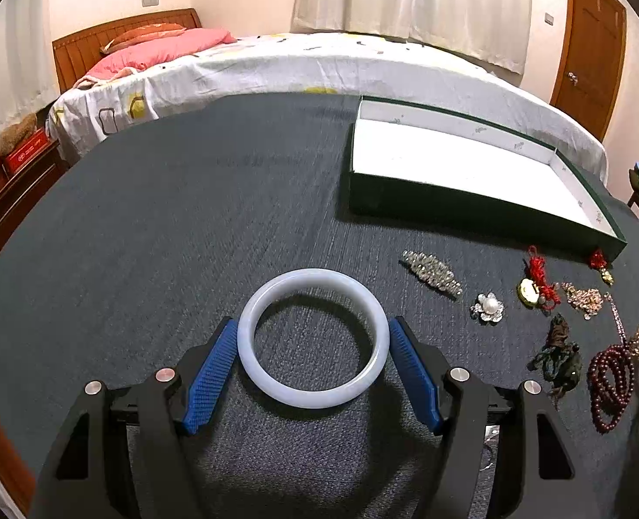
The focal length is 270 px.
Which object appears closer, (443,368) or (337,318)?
(443,368)

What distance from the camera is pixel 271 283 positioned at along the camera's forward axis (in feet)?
0.422

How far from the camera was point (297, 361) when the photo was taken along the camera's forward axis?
12.5 centimetres

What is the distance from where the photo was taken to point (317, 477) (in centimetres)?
8.8

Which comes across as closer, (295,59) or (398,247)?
(398,247)

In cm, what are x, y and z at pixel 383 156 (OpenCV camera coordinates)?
(6.5, -10.3, 25.2)

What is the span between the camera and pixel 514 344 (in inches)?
4.95

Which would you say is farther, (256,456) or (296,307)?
(296,307)

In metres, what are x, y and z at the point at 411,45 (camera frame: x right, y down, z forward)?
(0.594, -1.346, 1.216)

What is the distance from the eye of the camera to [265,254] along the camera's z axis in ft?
0.552

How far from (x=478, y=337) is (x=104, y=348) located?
222 millimetres

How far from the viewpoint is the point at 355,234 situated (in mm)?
181

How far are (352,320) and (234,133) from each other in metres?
0.267

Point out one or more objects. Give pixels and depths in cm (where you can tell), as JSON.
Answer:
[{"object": "white bangle", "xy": [314, 337]}, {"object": "pearl flower brooch", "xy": [487, 307], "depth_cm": 13.7}, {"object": "crystal clip", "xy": [432, 272], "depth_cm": 15.4}, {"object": "green box", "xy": [466, 199], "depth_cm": 16.3}]

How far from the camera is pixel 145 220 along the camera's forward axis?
190mm

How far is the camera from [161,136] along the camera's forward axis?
0.306 m

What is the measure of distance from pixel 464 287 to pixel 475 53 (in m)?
1.957

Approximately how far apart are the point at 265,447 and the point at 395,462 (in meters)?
0.059
